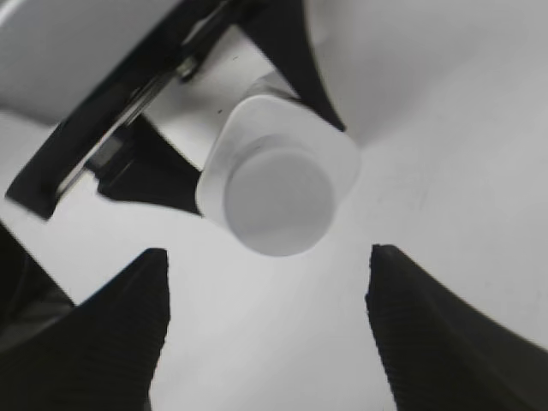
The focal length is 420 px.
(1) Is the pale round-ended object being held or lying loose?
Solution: Held between dark jaws
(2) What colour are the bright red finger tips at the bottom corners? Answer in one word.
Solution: Black
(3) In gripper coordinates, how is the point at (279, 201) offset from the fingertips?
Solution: The three-part move needed to put the fingertips on the point at (279, 201) is 0.3 centimeters right, 1.1 centimeters up and 2.9 centimeters forward.
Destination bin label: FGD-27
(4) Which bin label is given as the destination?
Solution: The destination bin label is FGD-27.
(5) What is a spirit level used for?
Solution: A spirit level is used to check whether a surface is perfectly horizontal or vertical.
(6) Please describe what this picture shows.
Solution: A pale object with a rounded end is held between two dark, pointed jaws above a light, plain surface. Two more dark finger tips reach in from the bottom corners, and the view is rather blurry.
